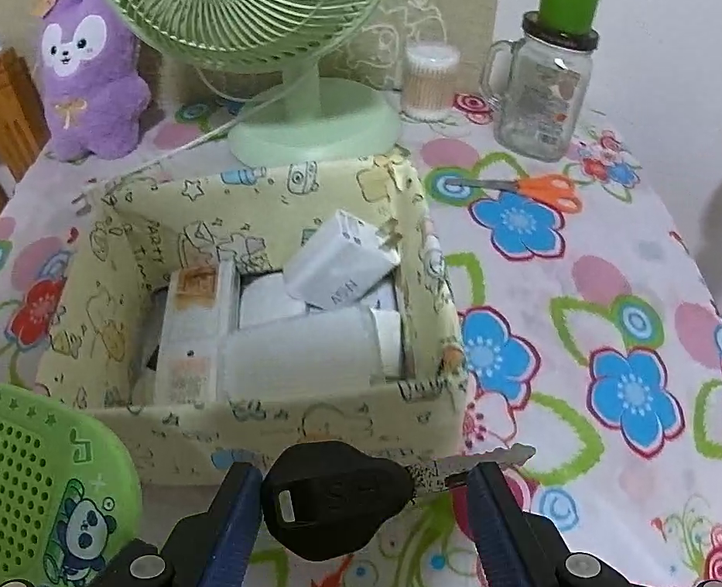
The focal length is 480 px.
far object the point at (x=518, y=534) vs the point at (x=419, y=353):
The point at (x=419, y=353).
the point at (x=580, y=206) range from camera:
0.41 m.
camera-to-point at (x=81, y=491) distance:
0.11 m.
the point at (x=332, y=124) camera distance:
0.44 m.
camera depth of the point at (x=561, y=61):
0.37 m.
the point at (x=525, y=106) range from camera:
0.41 m.
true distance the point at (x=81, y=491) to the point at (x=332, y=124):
0.40 m.
